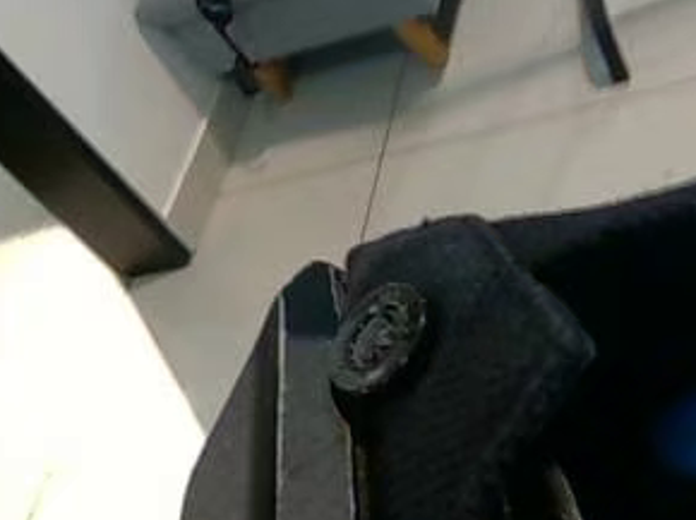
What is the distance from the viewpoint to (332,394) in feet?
0.26

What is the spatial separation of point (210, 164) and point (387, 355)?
5.261 feet

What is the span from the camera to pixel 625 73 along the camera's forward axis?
1.35 meters

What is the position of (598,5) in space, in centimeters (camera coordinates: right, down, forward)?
(34.4, -35.0, 134.6)

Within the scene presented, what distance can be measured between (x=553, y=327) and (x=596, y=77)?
4.536 ft

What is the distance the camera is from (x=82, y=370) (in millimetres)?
1546

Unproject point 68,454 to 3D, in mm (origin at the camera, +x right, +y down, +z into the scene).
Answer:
(-407, 281, 1442)

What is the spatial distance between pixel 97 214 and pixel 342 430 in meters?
1.50

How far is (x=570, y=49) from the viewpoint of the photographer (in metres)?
1.45

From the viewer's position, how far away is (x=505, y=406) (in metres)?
0.07

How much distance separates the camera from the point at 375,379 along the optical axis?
3.04 inches

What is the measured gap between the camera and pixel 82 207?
1506 millimetres

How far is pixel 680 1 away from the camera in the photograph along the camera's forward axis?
54.98 inches

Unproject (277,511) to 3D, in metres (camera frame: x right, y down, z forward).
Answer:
(-0.005, 0.017, 0.070)

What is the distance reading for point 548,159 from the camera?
1.34 meters
